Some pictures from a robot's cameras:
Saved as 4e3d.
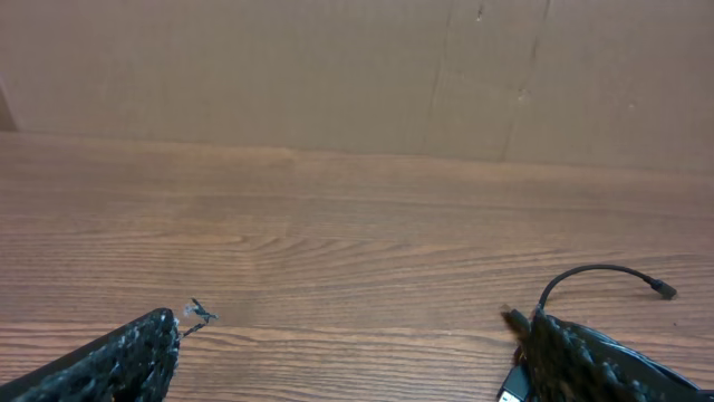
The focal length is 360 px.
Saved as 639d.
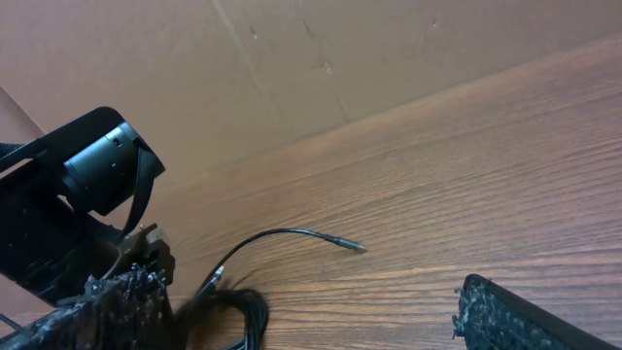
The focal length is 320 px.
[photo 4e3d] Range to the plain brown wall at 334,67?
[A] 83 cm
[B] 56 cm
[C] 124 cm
[B] 56 cm
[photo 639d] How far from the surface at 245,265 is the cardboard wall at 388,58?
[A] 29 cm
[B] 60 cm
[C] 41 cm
[C] 41 cm
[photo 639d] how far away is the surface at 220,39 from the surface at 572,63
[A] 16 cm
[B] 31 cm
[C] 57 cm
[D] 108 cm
[C] 57 cm
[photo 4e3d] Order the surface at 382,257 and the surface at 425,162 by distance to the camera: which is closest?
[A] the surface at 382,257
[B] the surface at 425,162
[A] the surface at 382,257
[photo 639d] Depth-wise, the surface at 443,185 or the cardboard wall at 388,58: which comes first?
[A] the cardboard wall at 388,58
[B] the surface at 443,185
[B] the surface at 443,185
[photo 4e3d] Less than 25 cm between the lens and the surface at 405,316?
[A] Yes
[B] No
[B] No
